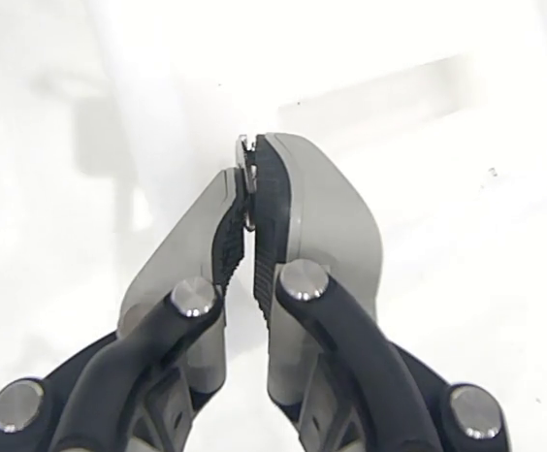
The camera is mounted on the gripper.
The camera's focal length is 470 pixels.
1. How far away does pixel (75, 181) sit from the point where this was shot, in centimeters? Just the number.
20.2
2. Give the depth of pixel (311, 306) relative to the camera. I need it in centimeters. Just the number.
8.3
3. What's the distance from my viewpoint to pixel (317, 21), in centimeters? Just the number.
17.2
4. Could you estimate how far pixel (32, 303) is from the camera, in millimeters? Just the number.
206
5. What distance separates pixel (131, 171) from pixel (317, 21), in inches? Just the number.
4.1
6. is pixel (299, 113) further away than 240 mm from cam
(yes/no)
No
